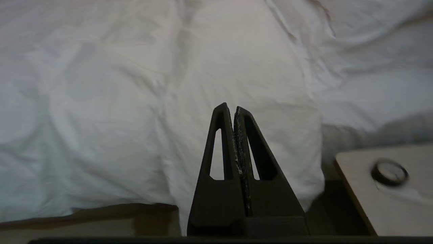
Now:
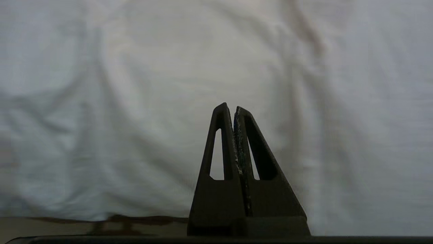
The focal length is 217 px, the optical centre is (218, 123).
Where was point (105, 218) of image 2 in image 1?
[71, 212]
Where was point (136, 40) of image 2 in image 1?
[71, 98]
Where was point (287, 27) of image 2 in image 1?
[163, 80]
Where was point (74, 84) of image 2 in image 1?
[35, 131]
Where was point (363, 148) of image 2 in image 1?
[188, 151]
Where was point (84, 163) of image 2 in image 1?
[50, 179]
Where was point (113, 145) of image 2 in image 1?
[65, 165]
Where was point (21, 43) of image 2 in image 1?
out of view
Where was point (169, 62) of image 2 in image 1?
[92, 111]
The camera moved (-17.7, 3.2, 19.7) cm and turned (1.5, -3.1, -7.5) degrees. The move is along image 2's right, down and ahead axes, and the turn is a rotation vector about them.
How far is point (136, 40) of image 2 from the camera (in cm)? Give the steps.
Match in image 1: (71, 98)
Lens distortion: small
Without the rotation = (71, 98) rotated by (-1.5, 3.1, 7.5) degrees = (92, 87)
Shift in y = 87 - 40 = 47 px
Pixels from centre = 87 - 123 = -36 px
Depth = (focal length * move down - pixels from centre * move ahead) / shift = (217 * 3.2 - (-36) * 19.7) / 47 = (694.4 - (-709.2)) / 47 = 1403.6 / 47 = 29.9 cm
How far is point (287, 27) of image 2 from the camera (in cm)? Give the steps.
Match in image 1: (163, 80)
Lens distortion: small
Without the rotation = (163, 80) rotated by (-1.5, 3.1, 7.5) degrees = (181, 80)
Shift in x = 181 - 287 = -106 px
Pixels from centre = 181 - 218 = -37 px
Depth = (focal length * move right - pixels from centre * move ahead) / shift = (217 * (-17.7) - (-37) * 19.7) / (-106) = (-3840.9 - (-728.9)) / (-106) = -3112 / (-106) = 29.4 cm
